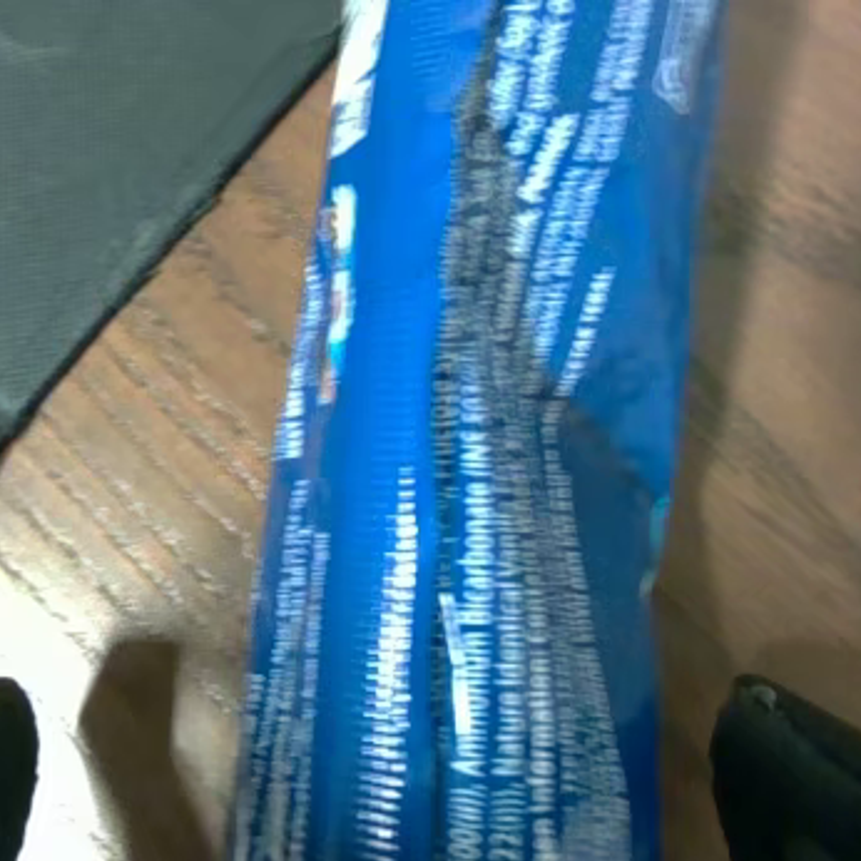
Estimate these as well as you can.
<question>State the distance between the gripper fingertips and the blue snack packet seen at [451, 760]. Tell me briefly.</question>
<answer>Something like 0.031 meters.</answer>
